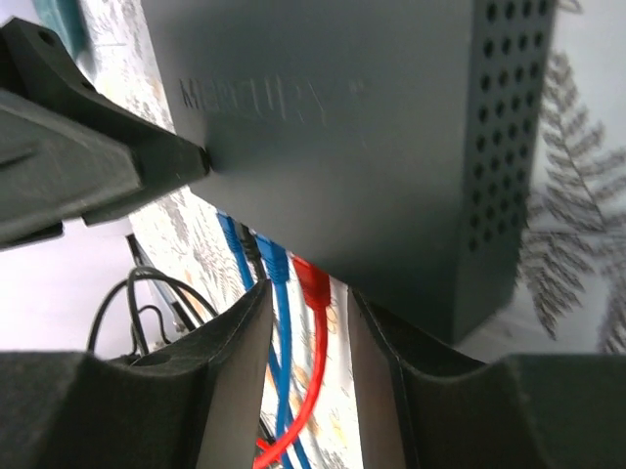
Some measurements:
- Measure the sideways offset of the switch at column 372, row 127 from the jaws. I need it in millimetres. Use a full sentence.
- The lateral shift required before the jaws line up with the switch at column 372, row 127 is 14 millimetres to the right.
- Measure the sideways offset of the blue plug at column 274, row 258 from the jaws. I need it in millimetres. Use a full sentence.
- The lateral shift required before the jaws line up with the blue plug at column 274, row 258 is 16 millimetres to the left.
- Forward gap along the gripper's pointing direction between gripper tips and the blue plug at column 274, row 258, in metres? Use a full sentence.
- Looking down the gripper's axis, the fingertips are behind the blue plug at column 274, row 258 by 0.020 metres.
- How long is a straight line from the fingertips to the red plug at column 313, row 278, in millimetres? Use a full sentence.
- From the end effector fingertips to the red plug at column 313, row 278 it is 5 millimetres.
